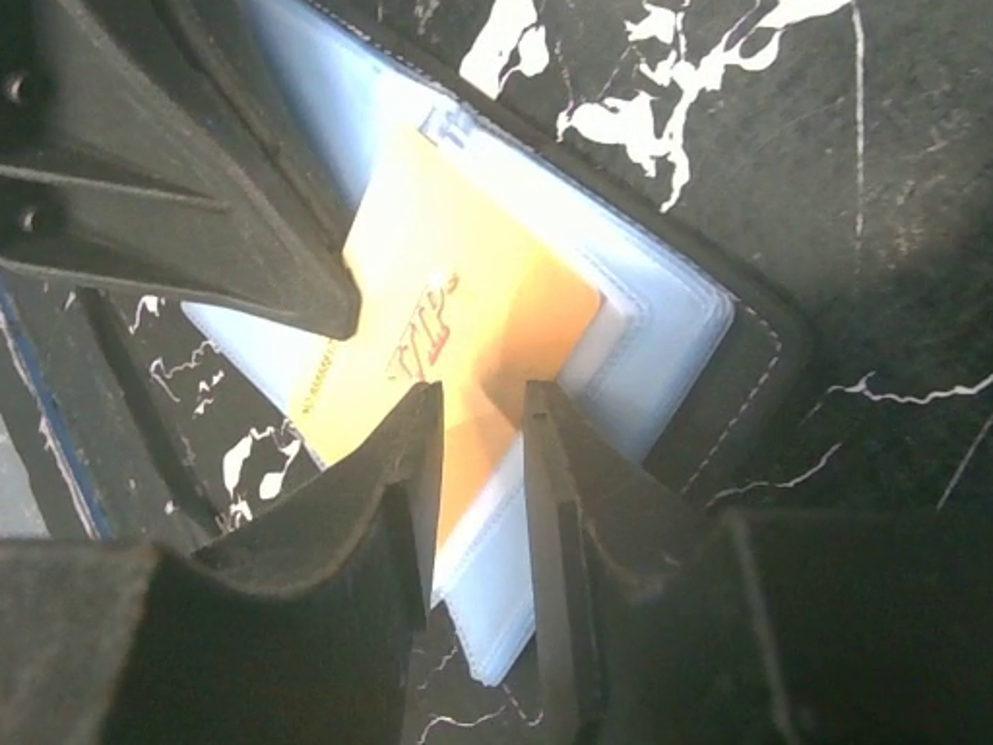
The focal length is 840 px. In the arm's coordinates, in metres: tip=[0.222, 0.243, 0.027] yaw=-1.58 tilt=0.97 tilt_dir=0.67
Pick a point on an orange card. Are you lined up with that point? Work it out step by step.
Orange card: at (478, 309)
Going straight down, the gripper lands at: (507, 389)
Error right in the picture: about -0.006 m
Error up in the picture: about 0.014 m
Picture right, in the arm's axes = (cos(yaw), sin(yaw)) = (cos(-1.58), sin(-1.58)) = (-0.009, -1.000)
Picture up, in the arm's axes = (-sin(yaw), cos(yaw)) = (1.000, -0.009)
Move = error right * picture right + error up * picture up = -0.006 * (-0.009, -1.000) + 0.014 * (1.000, -0.009) = (0.014, 0.006) m
New position = tip + move = (0.222, 0.243) + (0.014, 0.006) = (0.236, 0.249) m
Length of the move = sqrt(0.014^2 + 0.006^2) = 0.015 m
Lined up (within 0.02 m)? 0.015 < 0.02, so yes
